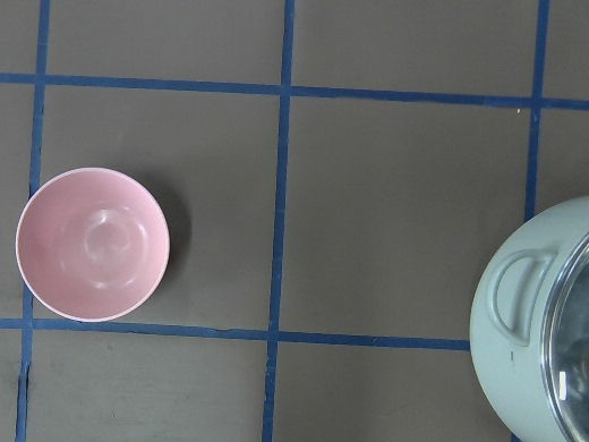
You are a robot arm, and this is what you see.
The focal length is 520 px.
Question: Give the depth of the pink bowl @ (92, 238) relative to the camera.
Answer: 50.8 centimeters

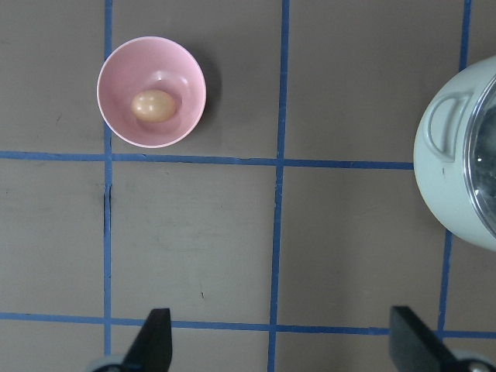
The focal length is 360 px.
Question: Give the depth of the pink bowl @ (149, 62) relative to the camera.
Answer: 46.9 centimeters

